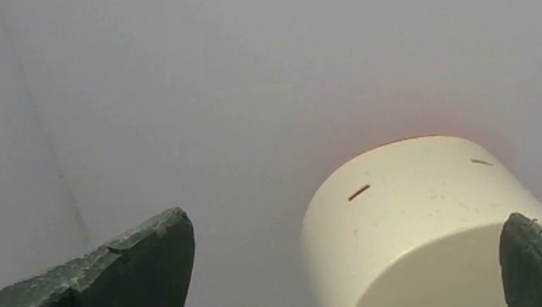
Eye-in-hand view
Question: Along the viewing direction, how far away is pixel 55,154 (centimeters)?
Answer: 69.9 cm.

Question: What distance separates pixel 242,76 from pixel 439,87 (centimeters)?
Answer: 19.7 cm.

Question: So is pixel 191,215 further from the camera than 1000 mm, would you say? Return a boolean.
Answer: False

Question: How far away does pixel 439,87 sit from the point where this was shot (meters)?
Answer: 0.587 m.

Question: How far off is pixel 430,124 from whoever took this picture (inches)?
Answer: 23.8 in.

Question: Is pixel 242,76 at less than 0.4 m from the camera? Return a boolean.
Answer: False

